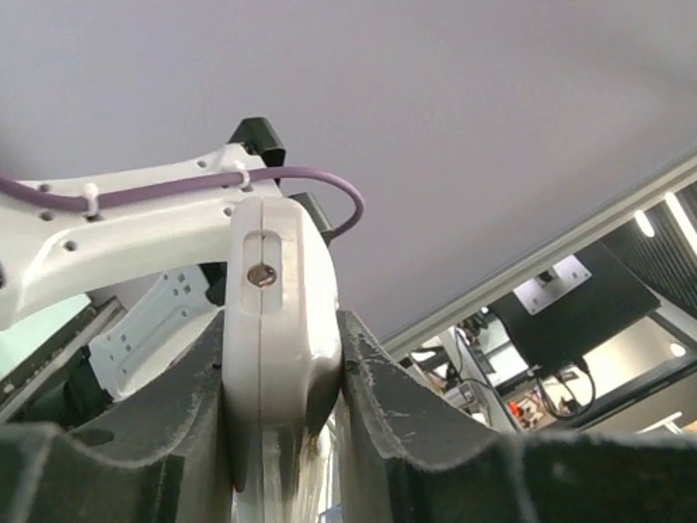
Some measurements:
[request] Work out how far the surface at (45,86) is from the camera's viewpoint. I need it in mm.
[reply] The depth is 790 millimeters.
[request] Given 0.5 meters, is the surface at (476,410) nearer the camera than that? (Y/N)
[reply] N
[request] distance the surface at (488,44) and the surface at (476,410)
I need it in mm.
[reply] That's roughly 617 millimeters.
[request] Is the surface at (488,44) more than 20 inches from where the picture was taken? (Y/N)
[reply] Y
